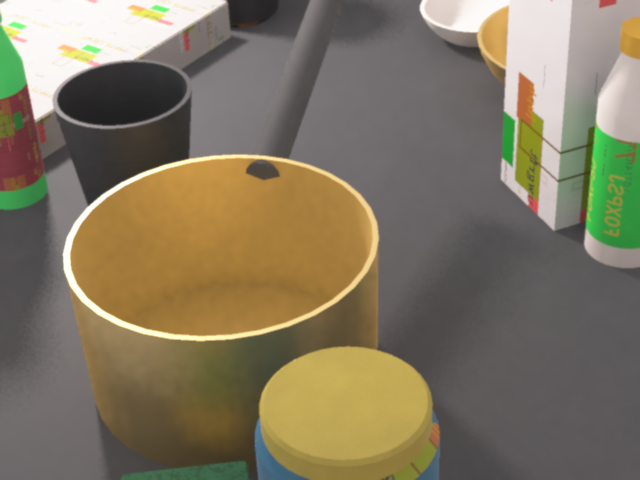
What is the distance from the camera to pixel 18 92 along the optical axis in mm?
861

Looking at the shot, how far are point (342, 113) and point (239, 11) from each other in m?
0.171

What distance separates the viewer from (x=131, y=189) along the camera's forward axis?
75.2cm

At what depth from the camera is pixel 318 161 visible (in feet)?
3.072

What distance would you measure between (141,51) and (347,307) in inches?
16.86

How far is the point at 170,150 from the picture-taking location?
818 millimetres

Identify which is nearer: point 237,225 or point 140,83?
point 237,225

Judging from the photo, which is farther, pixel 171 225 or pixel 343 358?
pixel 171 225

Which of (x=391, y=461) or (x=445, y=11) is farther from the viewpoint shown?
(x=445, y=11)

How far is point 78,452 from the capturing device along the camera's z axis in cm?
70.6

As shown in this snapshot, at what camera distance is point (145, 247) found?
0.777 meters

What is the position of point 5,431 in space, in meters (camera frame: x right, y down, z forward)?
(-0.176, 0.107, 0.722)

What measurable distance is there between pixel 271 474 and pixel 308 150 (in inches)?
16.15

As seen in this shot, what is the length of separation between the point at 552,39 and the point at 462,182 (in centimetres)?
14.9

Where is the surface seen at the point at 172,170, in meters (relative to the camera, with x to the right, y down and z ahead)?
(-0.087, -0.041, 0.763)

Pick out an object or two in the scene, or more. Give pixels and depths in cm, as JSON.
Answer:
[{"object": "pot", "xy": [221, 280], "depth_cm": 81.5}]

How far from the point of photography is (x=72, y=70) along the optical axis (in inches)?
39.23

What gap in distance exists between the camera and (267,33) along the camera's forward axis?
1.105 metres
